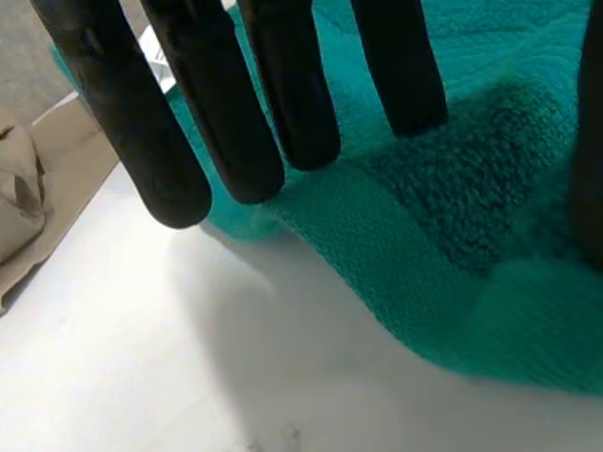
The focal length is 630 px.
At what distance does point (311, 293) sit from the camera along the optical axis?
0.165 m

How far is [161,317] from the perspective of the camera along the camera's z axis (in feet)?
0.653

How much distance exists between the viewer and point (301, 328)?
0.158 metres

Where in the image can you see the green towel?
(523,319)

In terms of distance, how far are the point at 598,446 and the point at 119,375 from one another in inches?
5.34

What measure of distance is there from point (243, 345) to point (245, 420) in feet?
0.080

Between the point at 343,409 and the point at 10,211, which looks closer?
the point at 343,409

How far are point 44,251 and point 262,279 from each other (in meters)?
0.149

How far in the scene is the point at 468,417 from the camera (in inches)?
4.53

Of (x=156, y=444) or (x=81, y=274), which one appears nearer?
(x=156, y=444)

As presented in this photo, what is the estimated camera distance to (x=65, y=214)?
12.28 inches

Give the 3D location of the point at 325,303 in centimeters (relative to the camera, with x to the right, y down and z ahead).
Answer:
(0.6, 2.0, 16.0)

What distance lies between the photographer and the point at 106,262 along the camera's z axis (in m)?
0.249

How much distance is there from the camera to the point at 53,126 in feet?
1.314

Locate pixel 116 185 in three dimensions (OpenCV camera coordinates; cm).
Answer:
(-8.6, -1.9, 30.7)

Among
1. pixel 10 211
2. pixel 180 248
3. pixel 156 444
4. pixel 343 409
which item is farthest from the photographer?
pixel 10 211

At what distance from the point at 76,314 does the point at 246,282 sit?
80mm

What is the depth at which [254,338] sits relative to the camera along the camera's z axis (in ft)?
0.544
